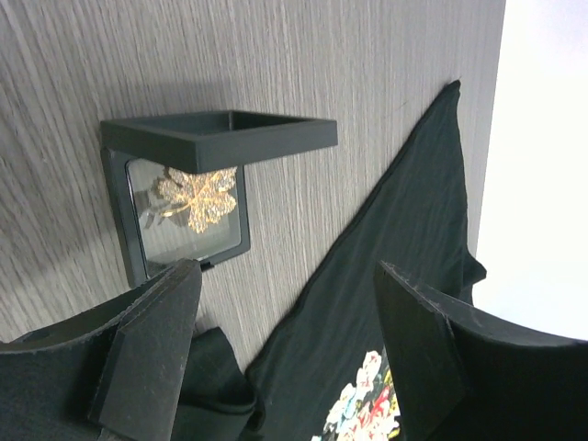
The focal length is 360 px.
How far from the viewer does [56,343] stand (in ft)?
0.217

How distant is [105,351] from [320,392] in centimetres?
28.3

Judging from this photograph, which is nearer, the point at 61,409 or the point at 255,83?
the point at 61,409

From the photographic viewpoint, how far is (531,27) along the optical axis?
0.486m

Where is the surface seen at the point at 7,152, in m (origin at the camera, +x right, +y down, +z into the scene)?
(-0.102, -0.025, 0.126)

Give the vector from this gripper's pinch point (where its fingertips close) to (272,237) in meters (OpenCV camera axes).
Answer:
(-0.011, -0.008, 0.087)

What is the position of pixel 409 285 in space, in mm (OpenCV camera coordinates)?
(35, 19, 111)

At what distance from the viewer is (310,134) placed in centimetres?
13.4

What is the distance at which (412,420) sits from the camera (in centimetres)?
10.4

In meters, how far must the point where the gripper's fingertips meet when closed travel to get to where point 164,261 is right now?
0.066

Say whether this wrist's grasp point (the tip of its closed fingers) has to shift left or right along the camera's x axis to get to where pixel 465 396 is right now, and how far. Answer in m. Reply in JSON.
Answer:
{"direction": "right", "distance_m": 0.038}

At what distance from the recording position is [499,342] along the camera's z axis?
2.51 inches

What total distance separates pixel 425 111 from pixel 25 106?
338mm

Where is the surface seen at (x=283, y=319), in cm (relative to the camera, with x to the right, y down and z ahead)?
(-0.8, 7.0, 26.2)

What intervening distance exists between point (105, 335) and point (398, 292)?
0.084 metres

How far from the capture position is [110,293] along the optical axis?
164 mm

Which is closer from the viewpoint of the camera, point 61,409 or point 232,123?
point 61,409

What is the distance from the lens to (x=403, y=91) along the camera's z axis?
1.061ft

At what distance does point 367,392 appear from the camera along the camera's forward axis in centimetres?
40.2

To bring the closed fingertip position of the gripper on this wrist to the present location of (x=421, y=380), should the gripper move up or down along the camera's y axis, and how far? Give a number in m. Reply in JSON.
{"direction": "down", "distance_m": 0.025}

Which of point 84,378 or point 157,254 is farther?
point 157,254

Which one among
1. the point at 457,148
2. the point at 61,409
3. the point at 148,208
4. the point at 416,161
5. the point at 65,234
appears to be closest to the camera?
the point at 61,409

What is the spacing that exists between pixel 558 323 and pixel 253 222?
2.061 feet

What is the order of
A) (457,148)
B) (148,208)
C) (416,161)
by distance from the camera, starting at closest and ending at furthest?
1. (148,208)
2. (416,161)
3. (457,148)

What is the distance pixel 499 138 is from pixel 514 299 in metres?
0.290

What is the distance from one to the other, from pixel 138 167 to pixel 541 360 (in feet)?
0.516

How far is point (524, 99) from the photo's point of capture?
20.46 inches
